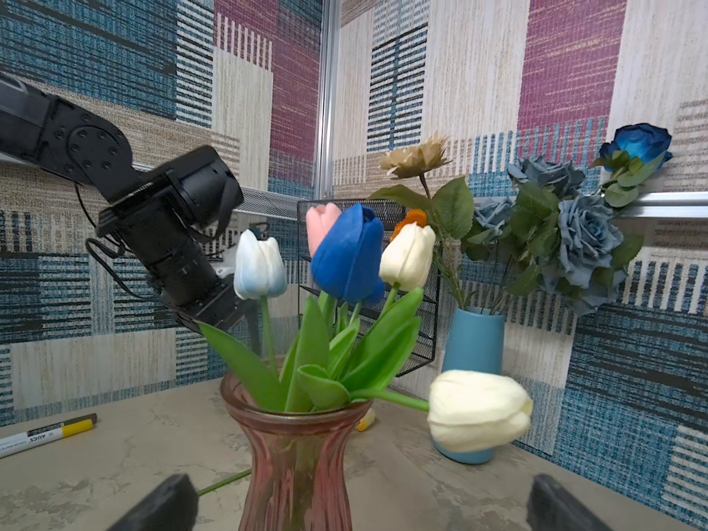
Which way should a virtual pan shift the view, right or left, so that the blue vase drifts toward the centre?
A: left
B: right
B

Which direction in the picture, right or left, would the blue vase travel if it were pushed directly toward the gripper?
A: right
B: left
B

